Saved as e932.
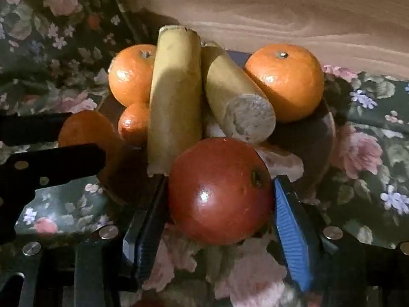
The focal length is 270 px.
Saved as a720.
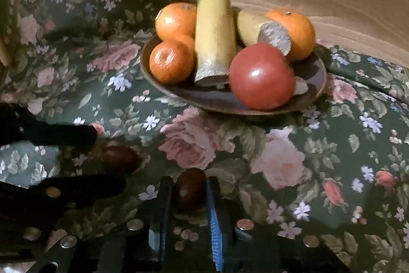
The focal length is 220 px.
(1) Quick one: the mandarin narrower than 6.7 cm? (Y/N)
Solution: Y
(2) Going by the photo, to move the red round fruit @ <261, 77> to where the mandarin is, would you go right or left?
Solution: Left
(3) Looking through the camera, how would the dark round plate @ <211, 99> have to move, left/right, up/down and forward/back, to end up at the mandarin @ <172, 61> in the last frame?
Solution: Left 3.1 cm, then up 2.9 cm, then back 0.7 cm
